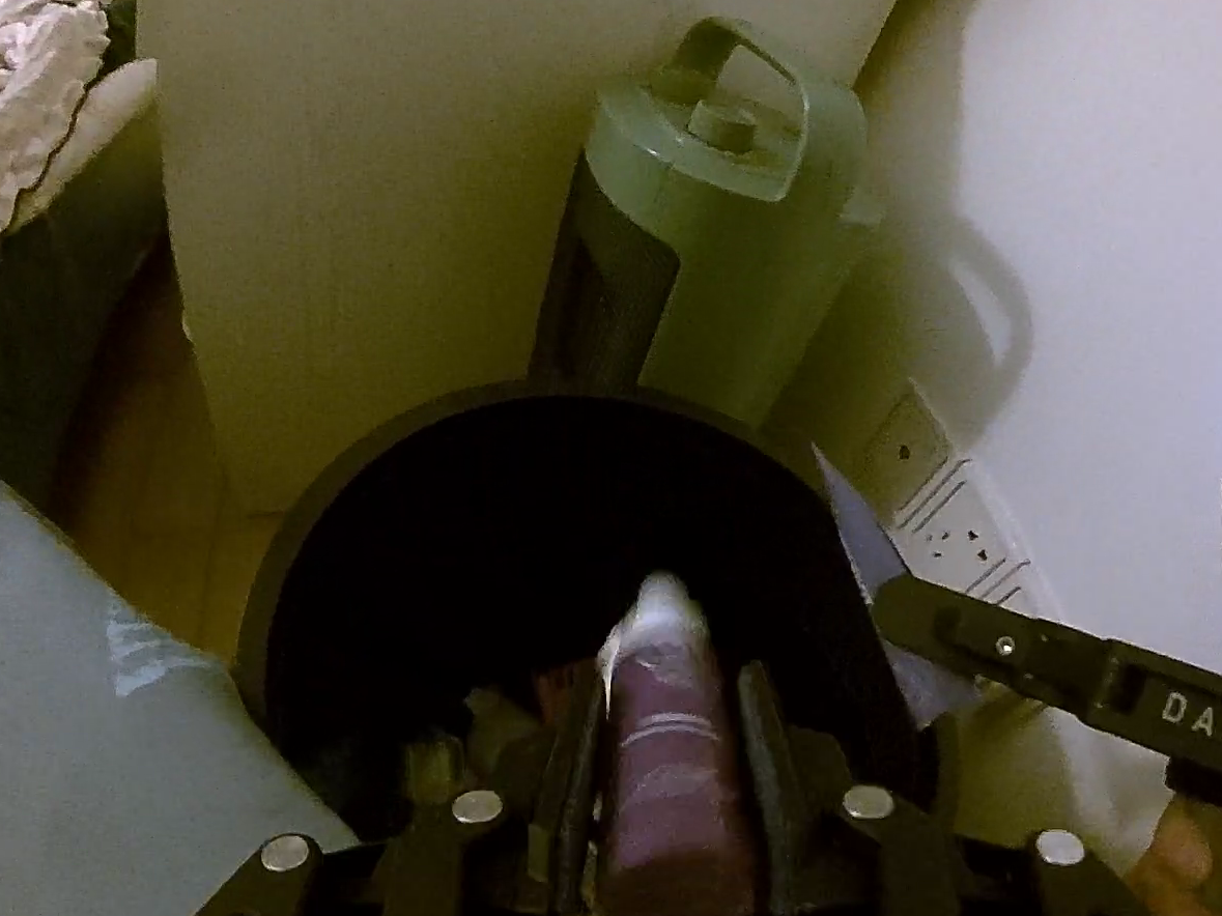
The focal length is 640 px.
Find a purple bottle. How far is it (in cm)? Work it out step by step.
Position in the image: (676, 761)
Endpoints: (611, 762), (740, 762)
Size in pixels = 740 - 611 = 129 px
Real size ≈ 2.0 cm
Distance = focal length × real size / size in pixels = 640 × 2.0 / 129 = 9.9 cm
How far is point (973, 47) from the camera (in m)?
0.348
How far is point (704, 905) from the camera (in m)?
0.076
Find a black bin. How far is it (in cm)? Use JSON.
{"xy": [303, 564], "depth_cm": 19.2}
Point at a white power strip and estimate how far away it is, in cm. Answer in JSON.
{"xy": [955, 510], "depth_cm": 43.7}
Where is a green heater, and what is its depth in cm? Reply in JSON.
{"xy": [717, 221], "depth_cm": 30.3}
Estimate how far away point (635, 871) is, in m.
0.077
